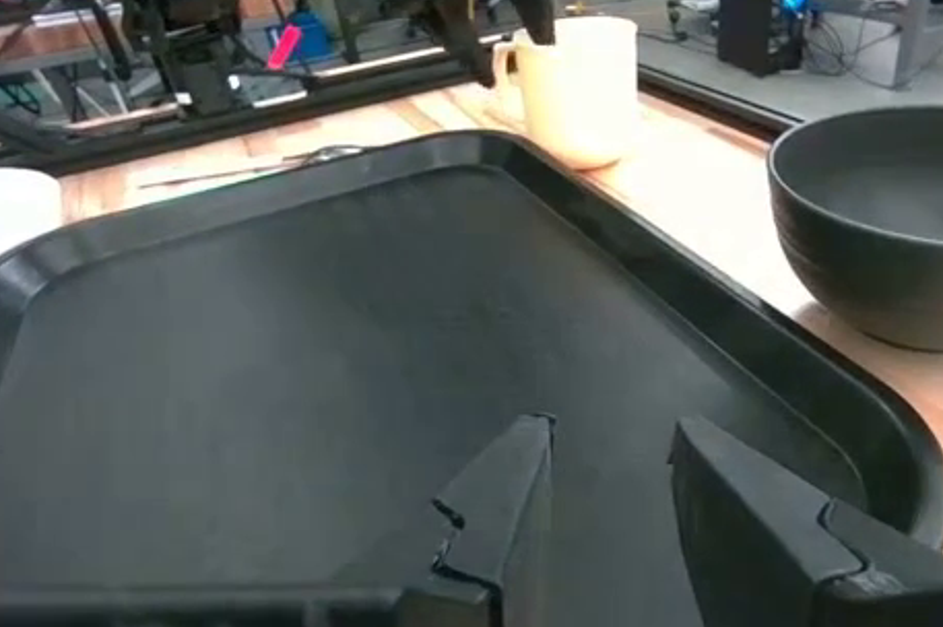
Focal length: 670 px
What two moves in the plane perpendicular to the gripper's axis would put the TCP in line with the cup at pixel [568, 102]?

0.7 cm to the left, 4.5 cm up

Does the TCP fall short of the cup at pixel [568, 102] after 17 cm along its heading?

Yes

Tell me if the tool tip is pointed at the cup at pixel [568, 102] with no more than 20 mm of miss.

No

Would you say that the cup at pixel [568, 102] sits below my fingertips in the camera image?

No

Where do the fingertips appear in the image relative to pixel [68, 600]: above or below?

Above

